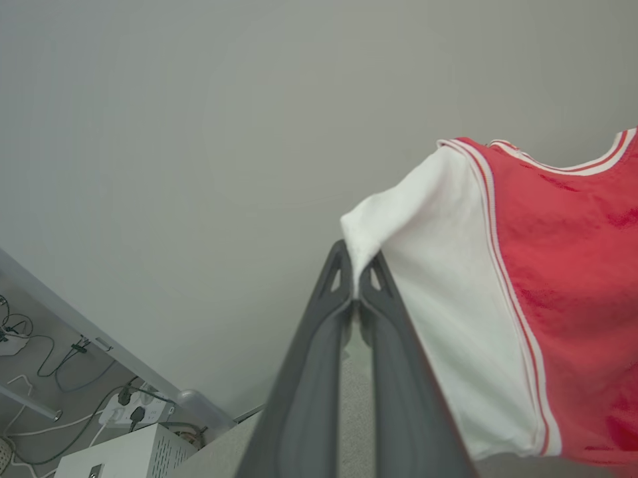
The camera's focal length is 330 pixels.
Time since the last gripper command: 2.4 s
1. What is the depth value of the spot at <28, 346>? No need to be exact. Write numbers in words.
One hundred forty-nine centimetres
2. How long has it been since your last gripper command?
2.4 s
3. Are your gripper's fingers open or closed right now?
They are closed, with the tips together on the white fabric.
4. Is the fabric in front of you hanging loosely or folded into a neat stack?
It is hanging loosely.
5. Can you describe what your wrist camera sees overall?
A red and white garment with striped trim hangs on the right, with its white part at the tips of two dark gripper fingers. Behind it is a large plain pale surface. At the lower left there are cables, plugs and a pale box with vent slots.
